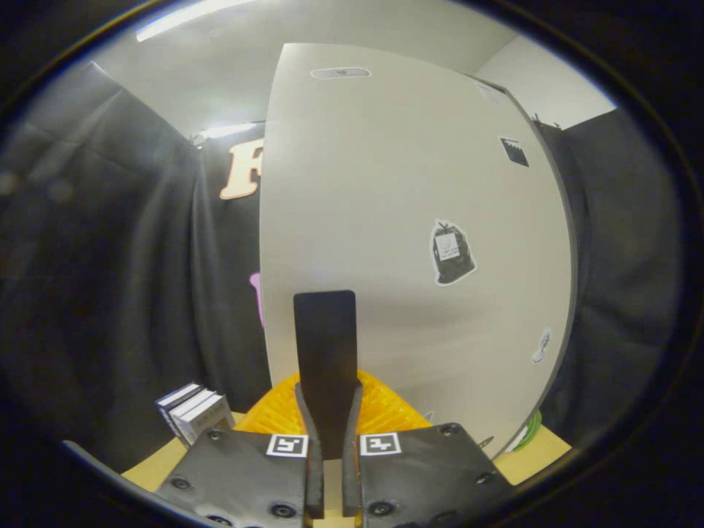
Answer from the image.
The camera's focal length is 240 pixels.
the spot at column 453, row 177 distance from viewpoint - 16.4 cm.
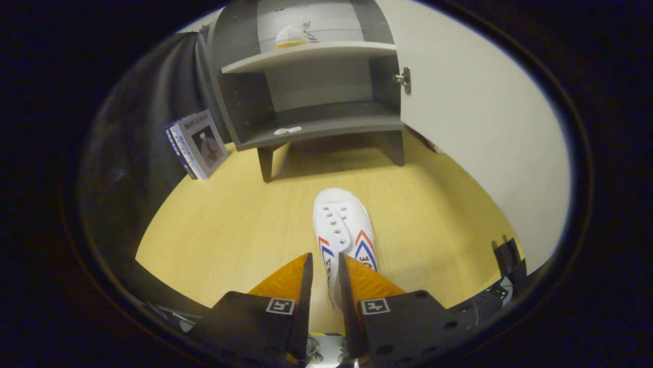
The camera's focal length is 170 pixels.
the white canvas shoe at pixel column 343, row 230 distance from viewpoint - 20.8 cm.
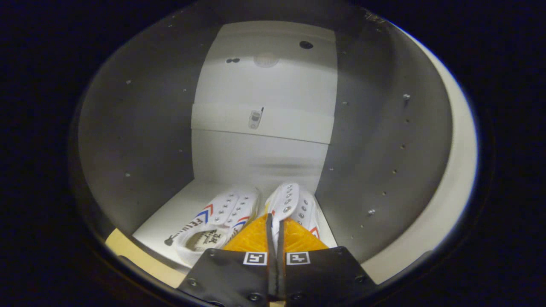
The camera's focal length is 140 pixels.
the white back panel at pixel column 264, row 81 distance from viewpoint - 27.1 cm.
